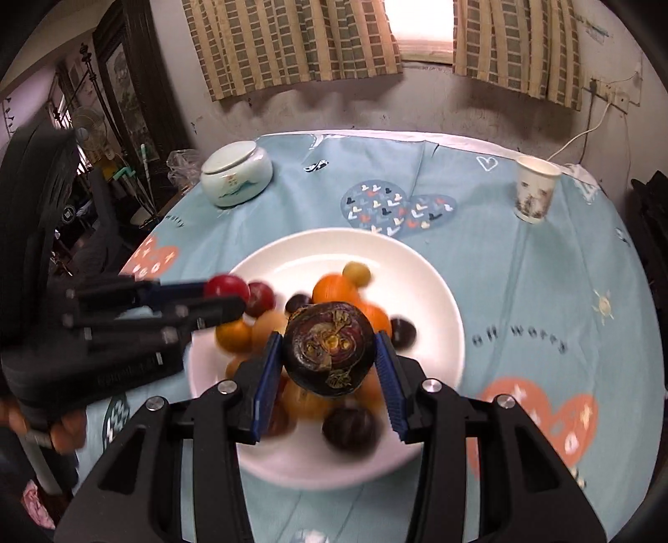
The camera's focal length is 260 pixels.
A straight line from the plate at 421,276 to the dark purple-brown fruit at 329,349 would be 155 millimeters long.
Looking at the dark purple-brown fruit at 329,349 and the plate at 421,276, what sits nearer the lens is the dark purple-brown fruit.
The red plum at 226,287 is at a depth of 157 millimeters.
Of the point at 154,138 and the point at 484,281, the one in front from the camera's view is the point at 484,281.
Between the point at 260,429 and the point at 209,173, the nearer to the camera turns out to be the point at 260,429.
Of the point at 211,336 and the point at 398,390, the lower depth value goes to the point at 398,390.
The range from the camera to the point at 325,295 is 221 millimeters.
